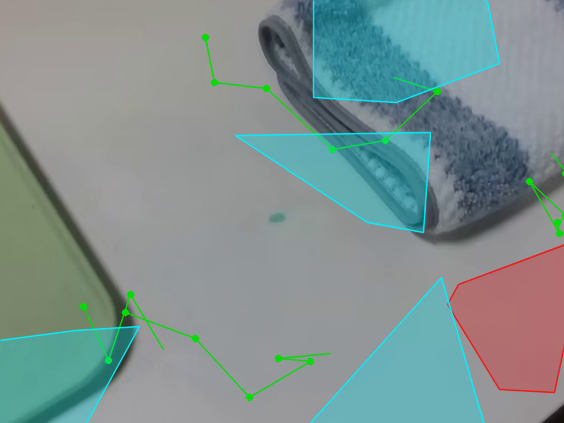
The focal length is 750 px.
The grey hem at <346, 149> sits 43 cm from the camera.
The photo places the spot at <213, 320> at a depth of 38 cm.
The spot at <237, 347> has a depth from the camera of 37 cm.
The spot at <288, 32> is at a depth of 41 cm.
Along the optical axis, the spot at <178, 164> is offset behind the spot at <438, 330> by 6 cm.
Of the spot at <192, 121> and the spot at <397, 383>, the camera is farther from the spot at <192, 121>.
